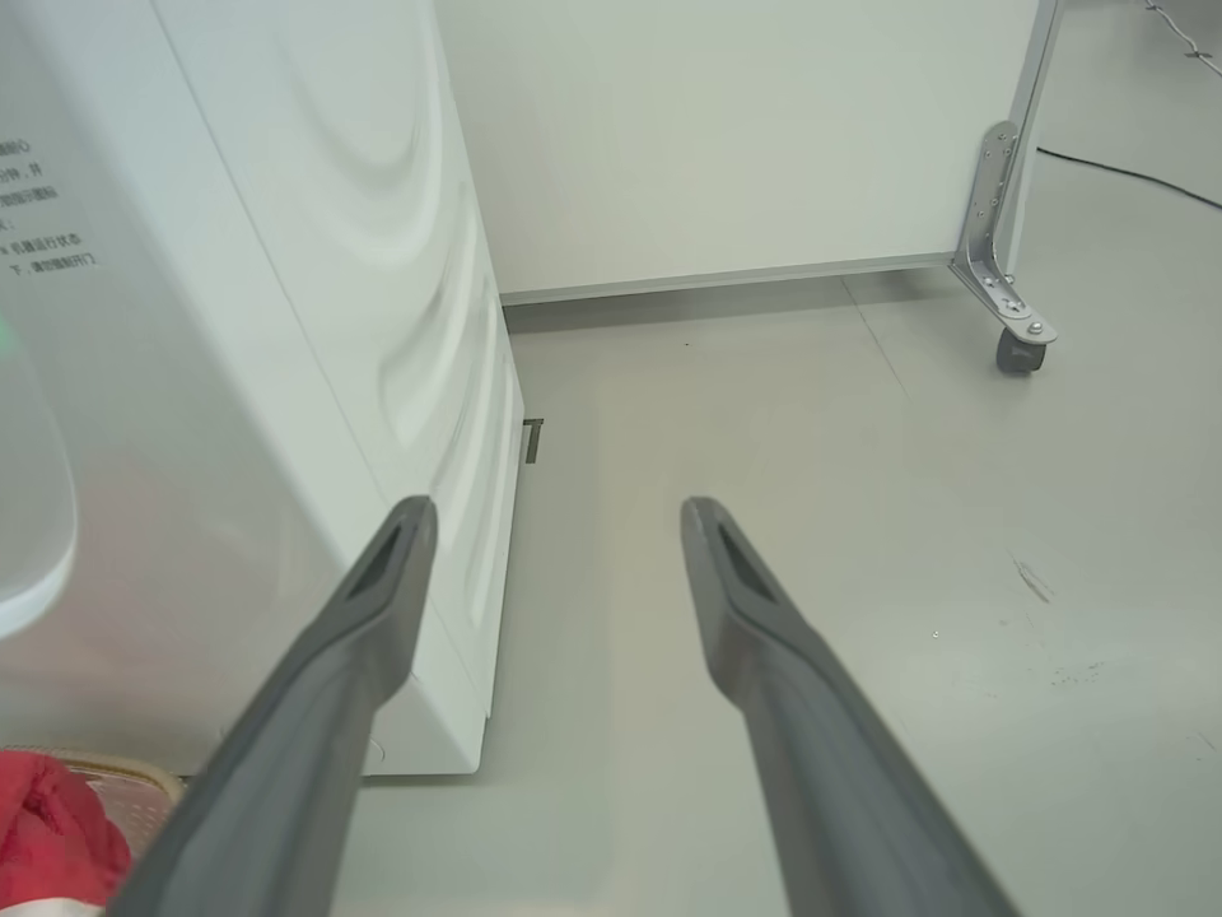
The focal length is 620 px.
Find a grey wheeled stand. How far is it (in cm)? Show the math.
Position in the image: (1027, 333)
Edge pixels: (978, 159), (1017, 374)
Size in pixels = √((1017 - 978)² + (374 - 159)²) = 219 px
Real size ≈ 25.7 cm
Distance = focal length × real size / size in pixels = 620 × 25.7 / 219 = 72.8 cm
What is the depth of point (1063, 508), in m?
0.576
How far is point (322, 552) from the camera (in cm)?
27.9
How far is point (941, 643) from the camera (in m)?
0.507
